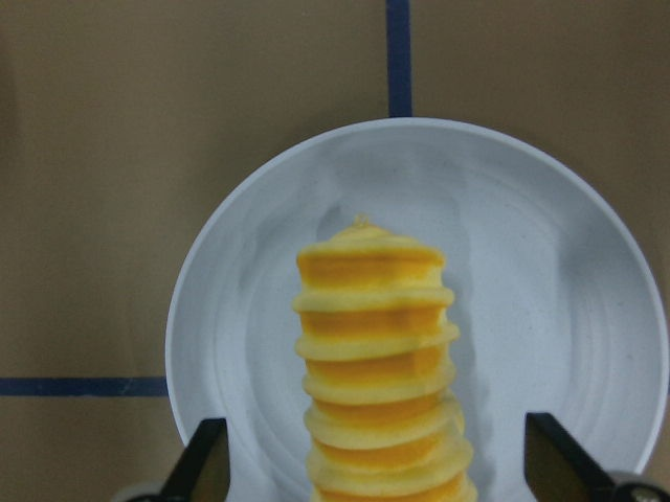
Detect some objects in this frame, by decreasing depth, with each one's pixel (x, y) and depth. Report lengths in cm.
white plate: [557, 310]; 20.7 cm
yellow spiral toy: [383, 420]; 17.3 cm

